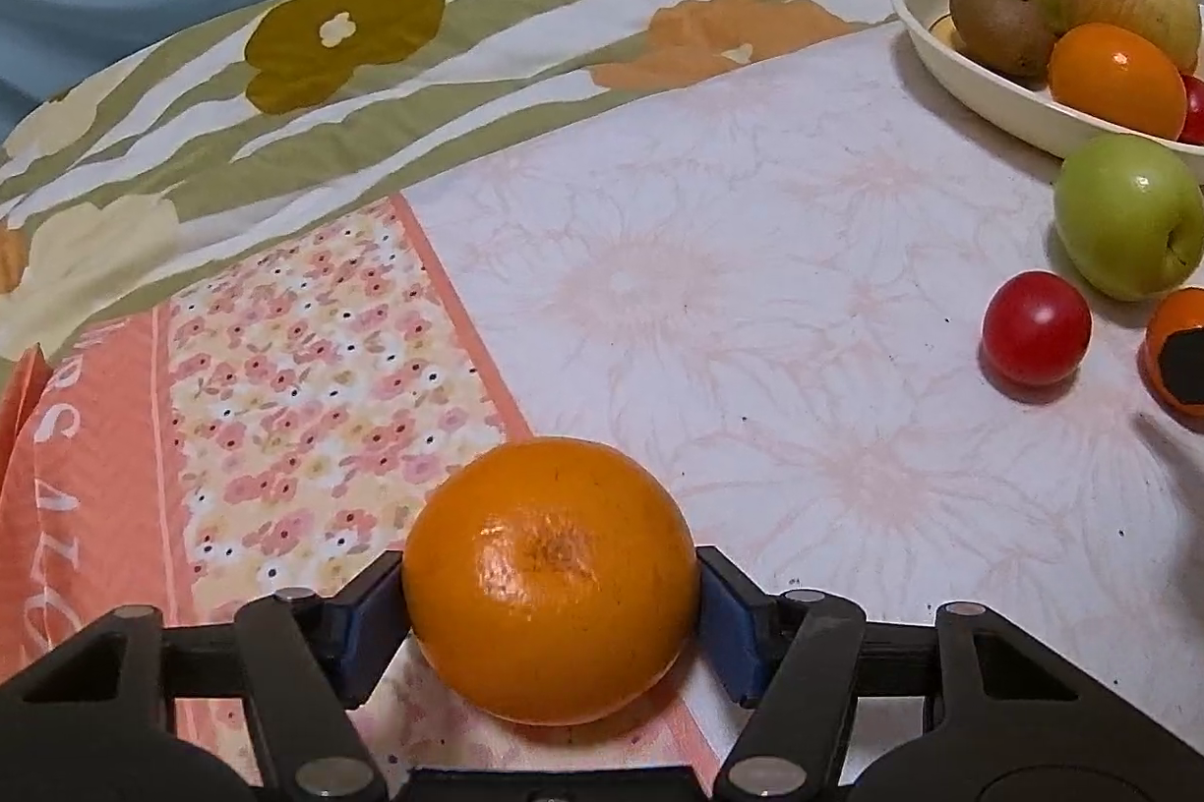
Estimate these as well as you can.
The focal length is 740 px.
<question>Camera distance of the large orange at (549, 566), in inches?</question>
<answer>About 5 in.</answer>
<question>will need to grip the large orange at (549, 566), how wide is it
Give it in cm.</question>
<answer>About 5 cm.</answer>
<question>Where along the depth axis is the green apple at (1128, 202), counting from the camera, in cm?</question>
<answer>About 16 cm.</answer>
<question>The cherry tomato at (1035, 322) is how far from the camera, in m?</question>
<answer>About 0.16 m.</answer>
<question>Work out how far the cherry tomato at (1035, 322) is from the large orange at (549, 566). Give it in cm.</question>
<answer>About 14 cm.</answer>
